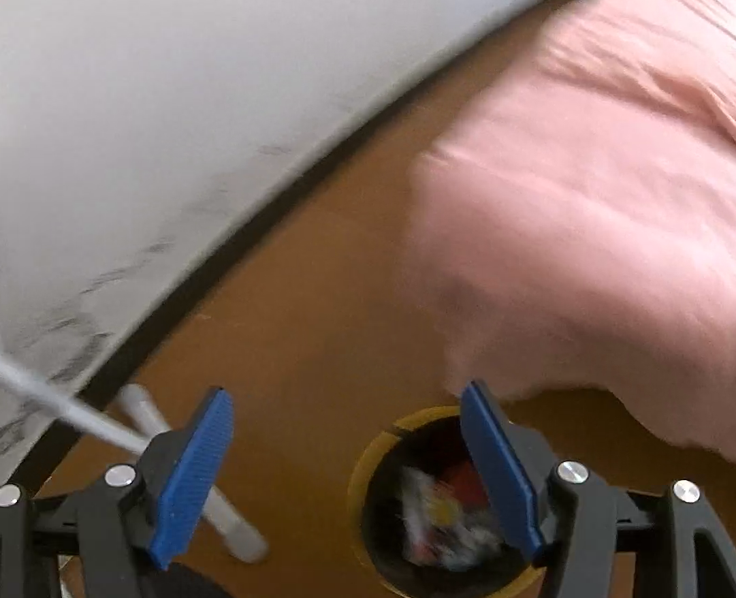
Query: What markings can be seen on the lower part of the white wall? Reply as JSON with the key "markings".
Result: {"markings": "dark scuffs or smudges"}
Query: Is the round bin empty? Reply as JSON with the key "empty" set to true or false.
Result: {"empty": false}
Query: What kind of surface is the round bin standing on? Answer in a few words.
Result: A brown floor
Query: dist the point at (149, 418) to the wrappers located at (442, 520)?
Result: approx. 636mm
